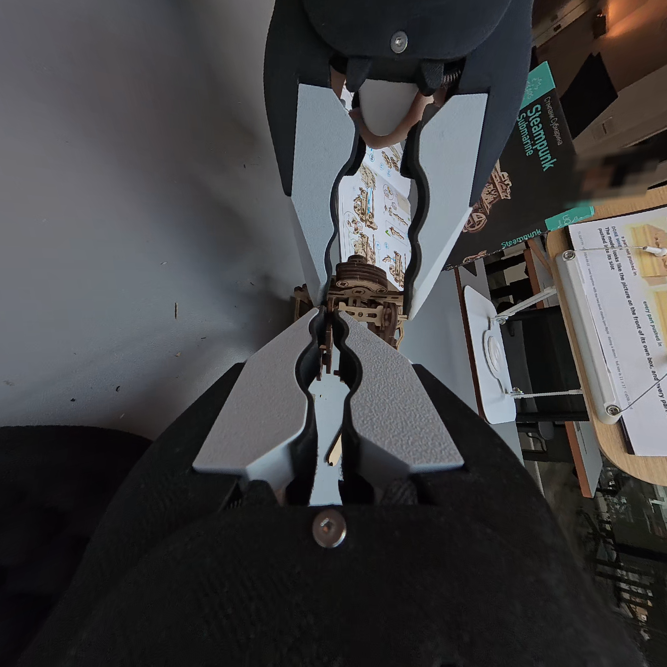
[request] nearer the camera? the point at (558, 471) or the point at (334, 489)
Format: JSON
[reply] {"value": "point at (334, 489)"}
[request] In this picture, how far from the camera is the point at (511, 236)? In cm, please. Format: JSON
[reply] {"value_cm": 33.8}
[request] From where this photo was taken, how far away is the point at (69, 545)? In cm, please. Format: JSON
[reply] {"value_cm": 9.1}
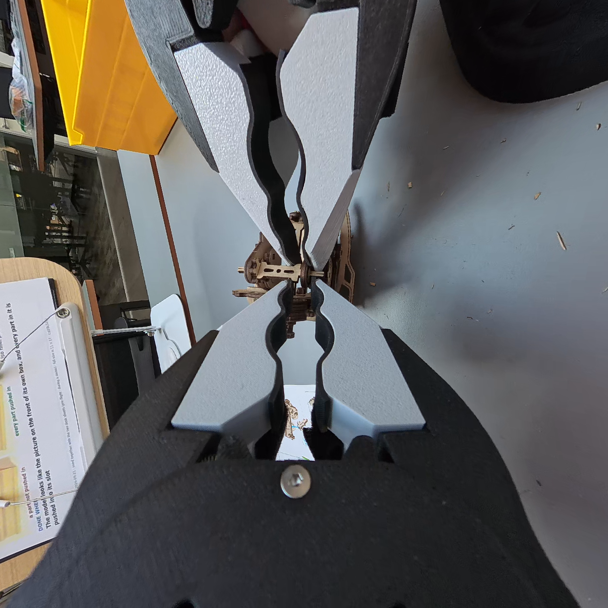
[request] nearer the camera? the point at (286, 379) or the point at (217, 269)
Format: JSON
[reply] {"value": "point at (286, 379)"}
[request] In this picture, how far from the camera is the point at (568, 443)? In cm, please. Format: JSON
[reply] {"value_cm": 12.0}
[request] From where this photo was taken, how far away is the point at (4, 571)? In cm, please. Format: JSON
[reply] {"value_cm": 25.8}
